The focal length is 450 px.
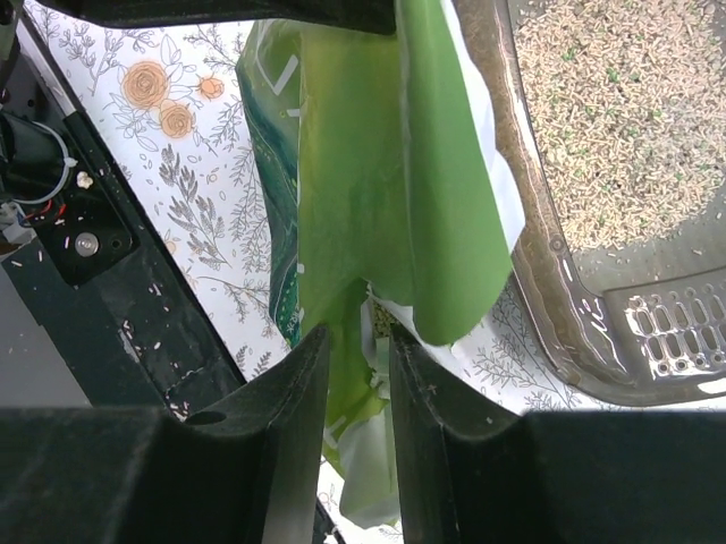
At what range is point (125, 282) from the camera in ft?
1.20

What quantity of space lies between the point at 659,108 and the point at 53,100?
471 millimetres

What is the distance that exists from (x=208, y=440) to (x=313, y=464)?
0.223 feet

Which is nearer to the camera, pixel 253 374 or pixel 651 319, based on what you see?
pixel 651 319

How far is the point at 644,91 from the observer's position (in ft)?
1.01

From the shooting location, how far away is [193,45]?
1.179 feet

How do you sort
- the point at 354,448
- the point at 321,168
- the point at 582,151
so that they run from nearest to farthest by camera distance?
the point at 321,168 < the point at 354,448 < the point at 582,151

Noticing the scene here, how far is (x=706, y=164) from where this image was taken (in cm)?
32.0

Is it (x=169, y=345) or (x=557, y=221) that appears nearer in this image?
(x=557, y=221)

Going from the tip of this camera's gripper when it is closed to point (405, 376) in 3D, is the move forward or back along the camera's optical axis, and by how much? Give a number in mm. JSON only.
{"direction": "back", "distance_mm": 50}

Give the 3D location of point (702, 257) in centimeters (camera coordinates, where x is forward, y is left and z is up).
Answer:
(32.3, -24.9, 1.4)

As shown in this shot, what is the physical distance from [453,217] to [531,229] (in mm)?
188

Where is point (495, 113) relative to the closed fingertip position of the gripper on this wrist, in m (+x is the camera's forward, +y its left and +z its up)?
(0.101, -0.076, 0.111)

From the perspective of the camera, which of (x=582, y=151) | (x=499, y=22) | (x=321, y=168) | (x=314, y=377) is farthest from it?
(x=582, y=151)

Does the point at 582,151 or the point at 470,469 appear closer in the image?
the point at 470,469

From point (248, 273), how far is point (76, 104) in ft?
0.67

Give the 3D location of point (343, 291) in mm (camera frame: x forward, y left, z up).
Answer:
(141, 6, -5)

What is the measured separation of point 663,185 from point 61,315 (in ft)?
1.57

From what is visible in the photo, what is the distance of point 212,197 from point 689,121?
0.36 m

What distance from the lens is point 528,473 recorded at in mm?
36

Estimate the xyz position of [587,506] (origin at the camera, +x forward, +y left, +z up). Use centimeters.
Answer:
(3.0, -1.5, -1.6)

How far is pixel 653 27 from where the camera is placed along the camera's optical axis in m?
0.32

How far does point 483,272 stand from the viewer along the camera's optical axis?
3.20 inches

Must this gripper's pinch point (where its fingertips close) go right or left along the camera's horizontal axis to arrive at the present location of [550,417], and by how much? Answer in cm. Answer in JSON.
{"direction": "right", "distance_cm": 1.6}

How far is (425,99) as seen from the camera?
0.08 m

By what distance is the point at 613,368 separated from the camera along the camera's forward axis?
0.25 m

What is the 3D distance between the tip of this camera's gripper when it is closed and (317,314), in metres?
0.02
